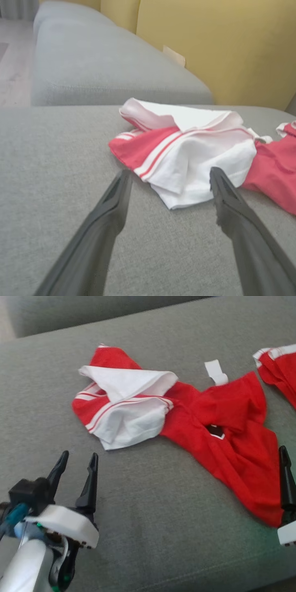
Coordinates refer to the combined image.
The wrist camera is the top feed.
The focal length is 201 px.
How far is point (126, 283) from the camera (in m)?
0.139
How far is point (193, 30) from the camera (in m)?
0.853
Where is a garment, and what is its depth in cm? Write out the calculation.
Pixel: (193, 155)
Endpoints: (109, 148), (250, 166)
Size in pixels = √((250 - 109)² + (166 - 148)²) = 142 px
Real size ≈ 15.3 cm
Distance from the camera = focal length × real size / size in pixels = 201 × 15.3 / 142 = 21.7 cm
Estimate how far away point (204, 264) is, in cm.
16.3
